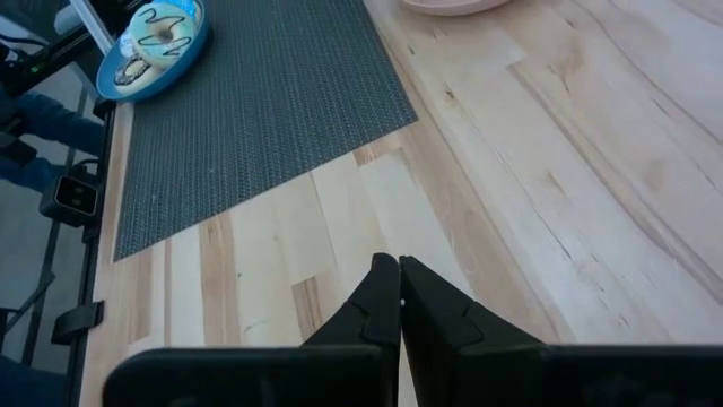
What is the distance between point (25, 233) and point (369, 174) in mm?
2561

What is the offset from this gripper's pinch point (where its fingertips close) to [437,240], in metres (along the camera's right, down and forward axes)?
(0.046, 0.006, 0.165)

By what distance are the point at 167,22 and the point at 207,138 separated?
190 mm

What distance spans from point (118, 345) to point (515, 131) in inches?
15.97

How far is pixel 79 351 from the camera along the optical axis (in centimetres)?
35.7

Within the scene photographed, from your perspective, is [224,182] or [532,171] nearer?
[532,171]

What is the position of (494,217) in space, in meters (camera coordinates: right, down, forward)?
(0.096, 0.007, 0.266)

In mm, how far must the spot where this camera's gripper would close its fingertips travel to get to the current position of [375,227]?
189

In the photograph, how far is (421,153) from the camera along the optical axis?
313 millimetres

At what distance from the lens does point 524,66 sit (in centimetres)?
31.3

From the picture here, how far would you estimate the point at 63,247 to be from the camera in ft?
6.054

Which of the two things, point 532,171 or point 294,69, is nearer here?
point 532,171

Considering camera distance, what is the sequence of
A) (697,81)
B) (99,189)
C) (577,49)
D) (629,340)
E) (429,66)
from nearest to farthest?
1. (629,340)
2. (697,81)
3. (577,49)
4. (429,66)
5. (99,189)

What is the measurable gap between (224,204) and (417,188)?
20.0 cm

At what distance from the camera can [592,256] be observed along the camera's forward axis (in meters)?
0.232

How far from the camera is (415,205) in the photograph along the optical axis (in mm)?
294

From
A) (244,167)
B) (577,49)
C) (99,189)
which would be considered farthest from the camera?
(99,189)

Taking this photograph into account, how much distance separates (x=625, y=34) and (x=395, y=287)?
0.331m

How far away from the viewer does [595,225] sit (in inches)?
9.39

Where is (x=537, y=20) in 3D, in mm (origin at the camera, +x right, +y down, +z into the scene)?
(159, -169, 330)

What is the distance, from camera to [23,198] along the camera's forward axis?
220.7 cm

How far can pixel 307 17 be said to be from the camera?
0.468m

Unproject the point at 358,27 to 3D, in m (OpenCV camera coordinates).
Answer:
(-0.004, -0.206, 0.420)

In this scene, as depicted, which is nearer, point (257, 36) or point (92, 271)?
point (92, 271)

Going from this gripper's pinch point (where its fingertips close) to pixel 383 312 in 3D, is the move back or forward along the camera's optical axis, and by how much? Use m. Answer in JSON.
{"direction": "back", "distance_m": 0.039}

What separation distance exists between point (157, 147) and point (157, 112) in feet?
0.227

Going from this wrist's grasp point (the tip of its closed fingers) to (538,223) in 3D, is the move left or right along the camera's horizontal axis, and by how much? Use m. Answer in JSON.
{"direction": "right", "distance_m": 0.111}
